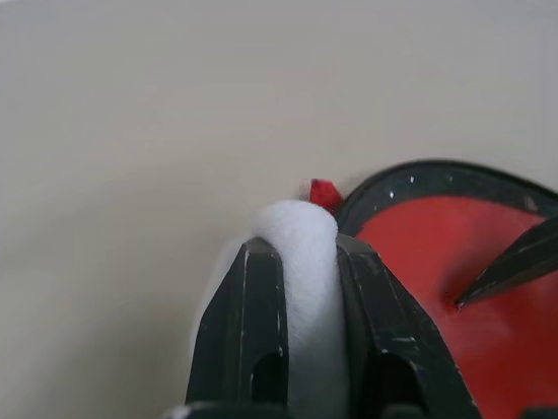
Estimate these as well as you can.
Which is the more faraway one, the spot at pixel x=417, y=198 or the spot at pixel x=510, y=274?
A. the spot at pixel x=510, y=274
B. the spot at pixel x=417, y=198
B
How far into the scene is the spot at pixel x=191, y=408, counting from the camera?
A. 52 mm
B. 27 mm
A
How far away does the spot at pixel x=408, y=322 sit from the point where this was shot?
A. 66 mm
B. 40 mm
A
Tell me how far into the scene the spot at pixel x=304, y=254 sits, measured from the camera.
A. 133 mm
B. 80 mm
B
